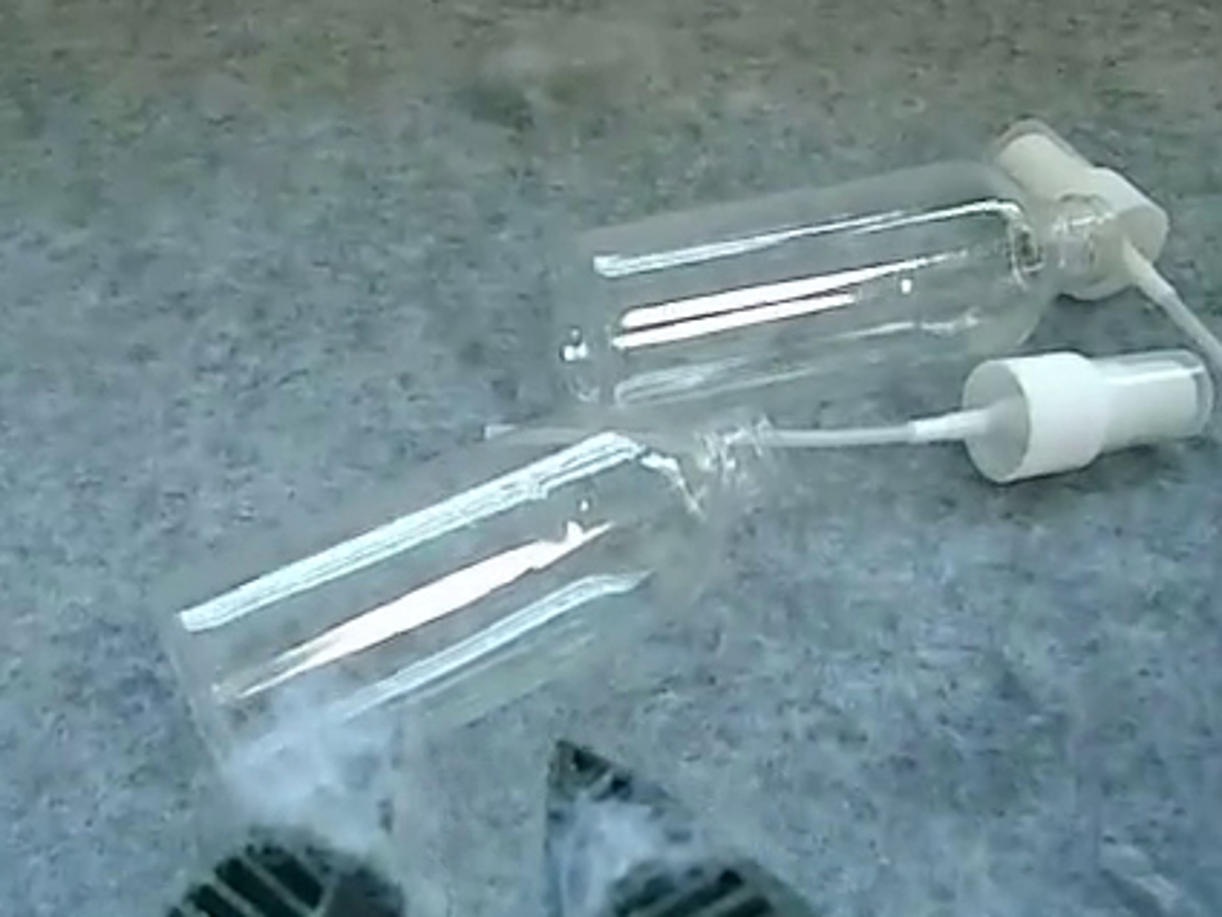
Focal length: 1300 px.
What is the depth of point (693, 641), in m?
0.237
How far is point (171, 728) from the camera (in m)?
0.231
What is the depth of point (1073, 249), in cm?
27.6
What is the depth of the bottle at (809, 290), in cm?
26.9
